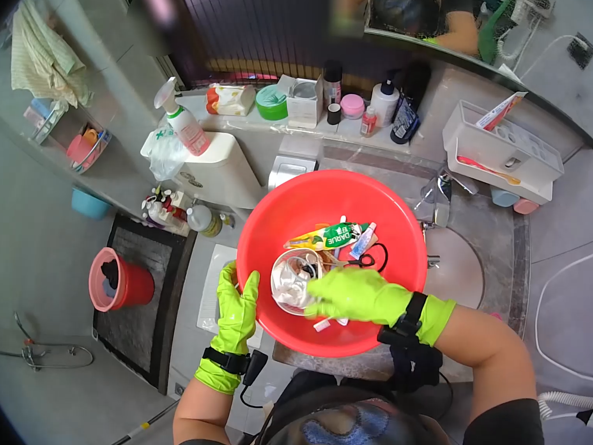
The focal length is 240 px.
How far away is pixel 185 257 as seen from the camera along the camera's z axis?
4.552ft

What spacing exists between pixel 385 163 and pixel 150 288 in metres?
1.56

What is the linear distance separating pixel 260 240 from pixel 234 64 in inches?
33.28

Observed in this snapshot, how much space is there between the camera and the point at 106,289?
1076 mm

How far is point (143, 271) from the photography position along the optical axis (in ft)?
4.50

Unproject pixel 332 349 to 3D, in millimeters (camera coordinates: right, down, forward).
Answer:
(60, 225, 377)

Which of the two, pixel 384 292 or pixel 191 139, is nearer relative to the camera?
pixel 384 292

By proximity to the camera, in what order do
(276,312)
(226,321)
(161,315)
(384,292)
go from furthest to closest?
(161,315) → (276,312) → (226,321) → (384,292)

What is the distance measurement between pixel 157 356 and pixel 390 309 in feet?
5.15

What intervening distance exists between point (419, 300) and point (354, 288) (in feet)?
0.32

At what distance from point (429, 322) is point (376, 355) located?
0.25 metres

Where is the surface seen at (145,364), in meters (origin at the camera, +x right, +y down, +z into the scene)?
(-1.053, 0.967, 1.183)

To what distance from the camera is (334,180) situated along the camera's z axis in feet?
1.69

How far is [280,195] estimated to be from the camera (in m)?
0.48

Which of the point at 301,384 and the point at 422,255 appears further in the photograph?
the point at 301,384

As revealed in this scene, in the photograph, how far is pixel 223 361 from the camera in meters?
0.34

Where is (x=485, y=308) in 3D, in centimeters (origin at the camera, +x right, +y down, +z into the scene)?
(47.4, 22.6, 44.2)

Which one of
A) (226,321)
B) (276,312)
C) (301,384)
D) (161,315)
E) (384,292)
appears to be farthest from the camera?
(161,315)

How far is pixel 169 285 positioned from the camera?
4.410 ft

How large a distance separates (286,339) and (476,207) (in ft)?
1.97

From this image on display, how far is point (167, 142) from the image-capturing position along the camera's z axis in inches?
24.36

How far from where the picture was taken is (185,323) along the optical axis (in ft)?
4.18
